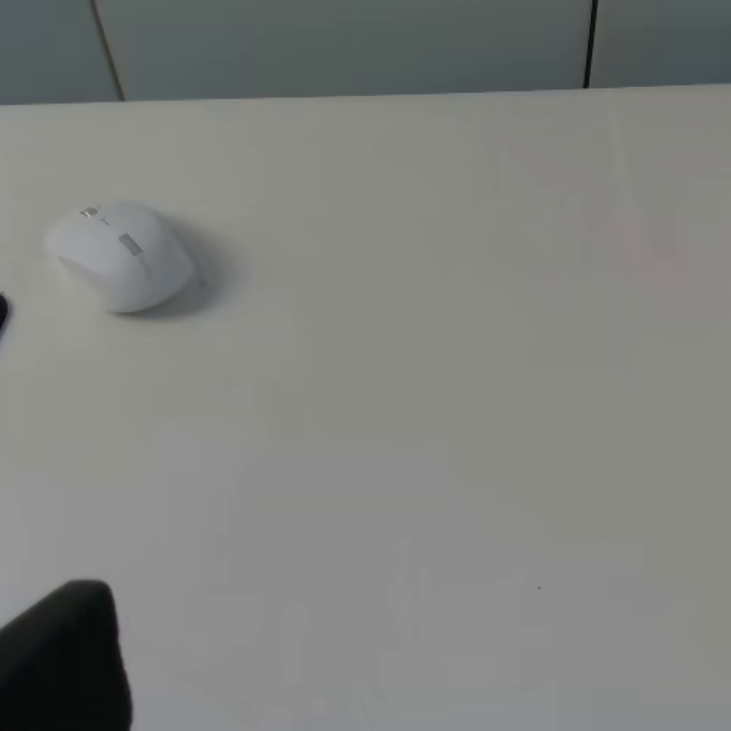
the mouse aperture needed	0.07 meters
